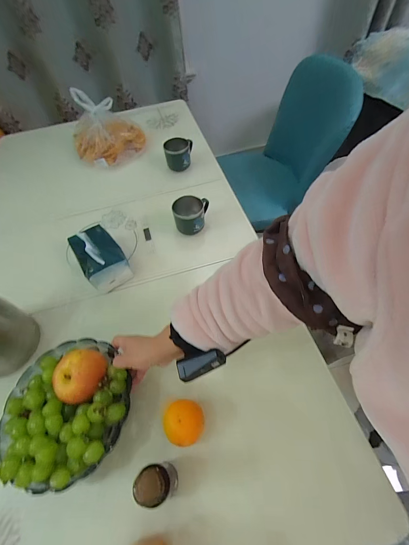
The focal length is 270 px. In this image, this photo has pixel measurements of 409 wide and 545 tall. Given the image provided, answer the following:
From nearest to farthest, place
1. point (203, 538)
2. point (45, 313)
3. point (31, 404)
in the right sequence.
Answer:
point (203, 538)
point (31, 404)
point (45, 313)

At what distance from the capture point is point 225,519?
41.7 cm

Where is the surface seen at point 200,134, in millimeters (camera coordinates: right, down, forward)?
(-16, -538, 1057)

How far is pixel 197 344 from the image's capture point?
387 mm

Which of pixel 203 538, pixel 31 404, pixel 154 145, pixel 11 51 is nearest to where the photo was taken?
pixel 203 538

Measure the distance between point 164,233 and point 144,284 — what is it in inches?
6.63

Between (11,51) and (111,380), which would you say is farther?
(11,51)

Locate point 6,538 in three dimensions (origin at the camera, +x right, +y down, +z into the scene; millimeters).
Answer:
(-303, 407, 413)

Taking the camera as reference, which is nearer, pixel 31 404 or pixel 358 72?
pixel 31 404

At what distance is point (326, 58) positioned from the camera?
0.971 meters

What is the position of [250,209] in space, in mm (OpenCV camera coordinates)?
(180, -248, 1062)

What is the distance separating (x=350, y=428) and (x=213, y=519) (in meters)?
0.280

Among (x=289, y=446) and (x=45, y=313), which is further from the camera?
(x=45, y=313)

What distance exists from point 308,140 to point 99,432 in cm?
132.0

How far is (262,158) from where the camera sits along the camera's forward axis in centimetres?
128.8

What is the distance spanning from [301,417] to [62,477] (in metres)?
0.413

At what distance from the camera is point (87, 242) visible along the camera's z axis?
0.624m

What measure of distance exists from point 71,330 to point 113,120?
0.711m

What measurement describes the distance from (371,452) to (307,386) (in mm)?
136

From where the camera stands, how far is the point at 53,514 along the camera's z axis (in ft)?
1.387

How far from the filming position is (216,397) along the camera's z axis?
0.538m

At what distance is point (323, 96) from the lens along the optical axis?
1.053 meters

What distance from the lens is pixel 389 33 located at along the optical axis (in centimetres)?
98.7
